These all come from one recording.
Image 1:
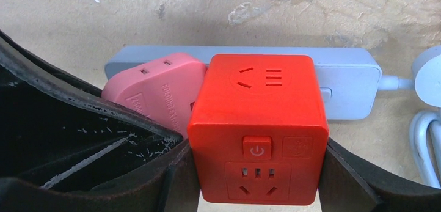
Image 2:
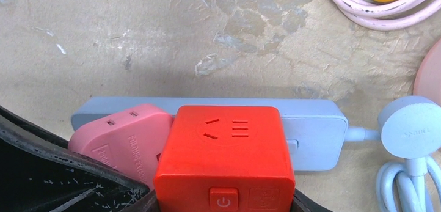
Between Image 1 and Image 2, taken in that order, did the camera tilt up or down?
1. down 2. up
2

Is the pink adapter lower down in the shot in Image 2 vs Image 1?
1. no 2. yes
2

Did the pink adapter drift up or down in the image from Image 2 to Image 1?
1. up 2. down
1

